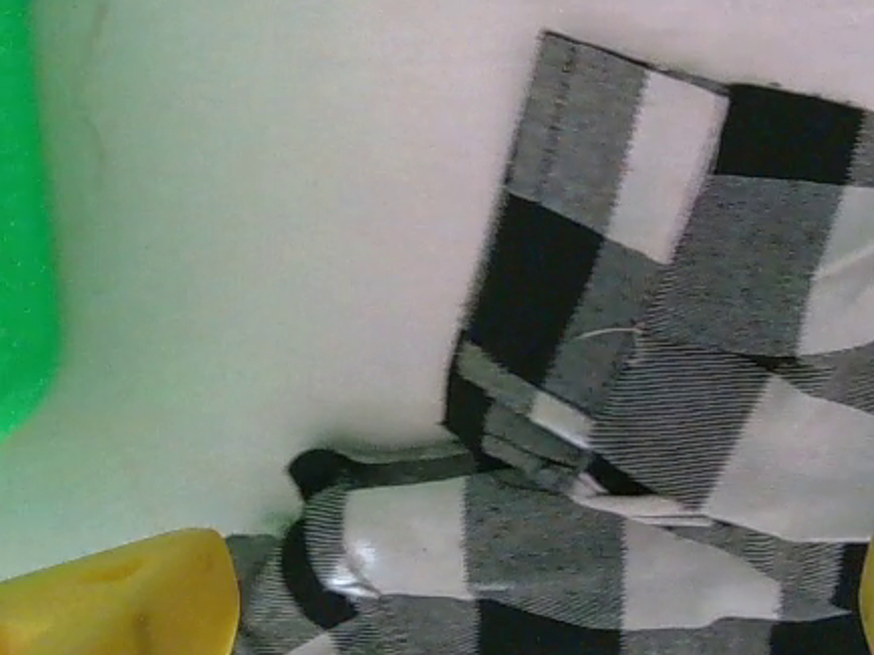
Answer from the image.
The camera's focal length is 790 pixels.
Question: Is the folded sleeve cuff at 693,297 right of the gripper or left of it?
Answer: right

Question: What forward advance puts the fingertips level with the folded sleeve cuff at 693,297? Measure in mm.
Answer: 85 mm

